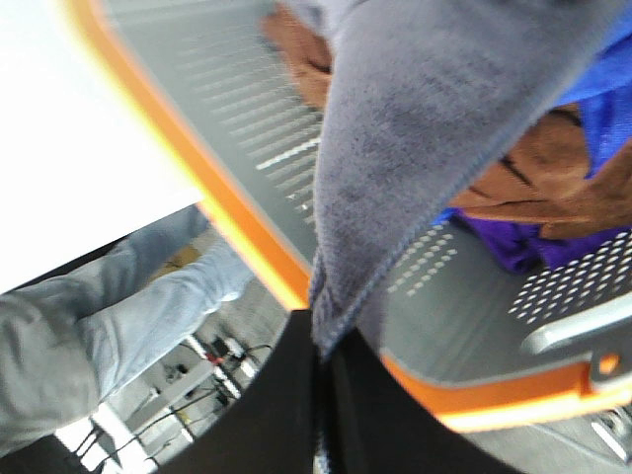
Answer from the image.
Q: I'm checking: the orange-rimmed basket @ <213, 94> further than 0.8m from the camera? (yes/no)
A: No.
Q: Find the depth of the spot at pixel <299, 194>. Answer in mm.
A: 352mm.
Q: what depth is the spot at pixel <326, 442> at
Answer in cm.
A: 10.5cm.
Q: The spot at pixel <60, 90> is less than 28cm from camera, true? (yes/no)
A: No.
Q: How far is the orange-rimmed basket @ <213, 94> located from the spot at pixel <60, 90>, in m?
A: 0.157m.
